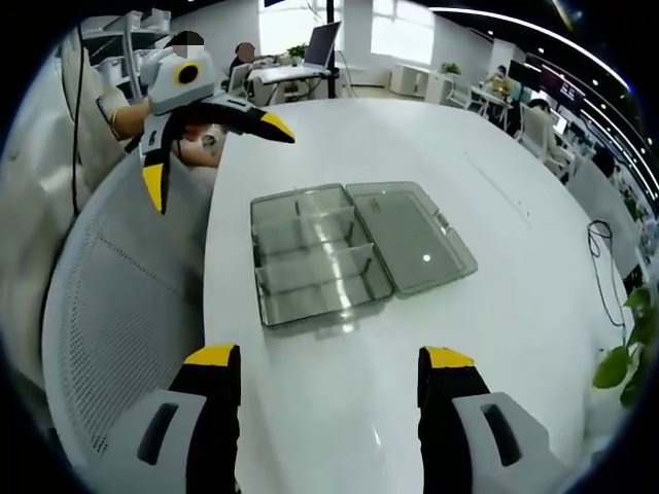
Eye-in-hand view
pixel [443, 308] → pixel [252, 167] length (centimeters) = 39.3
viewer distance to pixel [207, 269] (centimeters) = 24.5
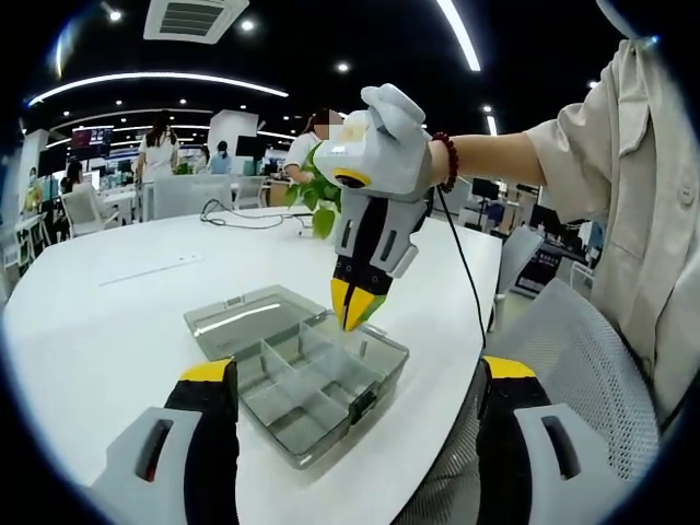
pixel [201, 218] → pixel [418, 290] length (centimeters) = 84.8
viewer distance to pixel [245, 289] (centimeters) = 38.1
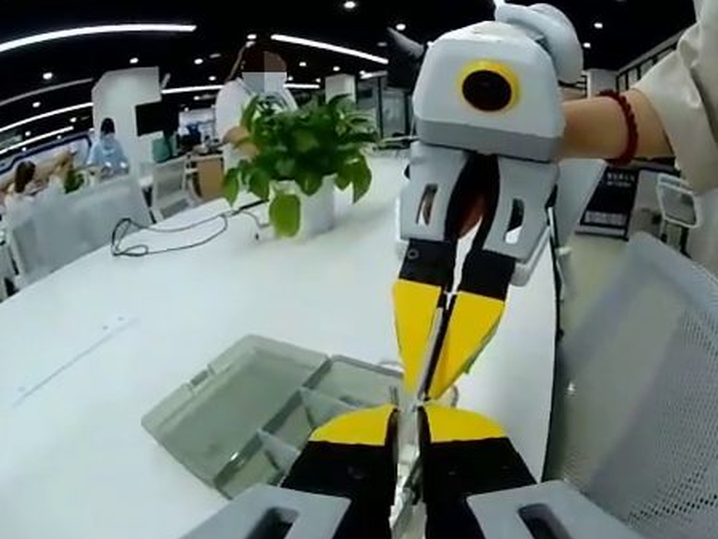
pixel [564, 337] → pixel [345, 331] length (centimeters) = 25.9
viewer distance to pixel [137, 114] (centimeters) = 277.0
